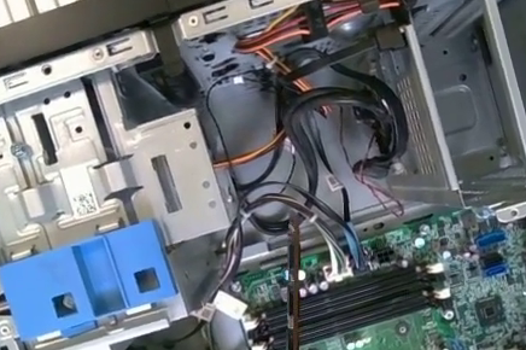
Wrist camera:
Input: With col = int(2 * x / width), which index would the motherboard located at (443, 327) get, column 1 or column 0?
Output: column 1
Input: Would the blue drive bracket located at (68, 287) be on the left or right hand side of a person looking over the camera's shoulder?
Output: left
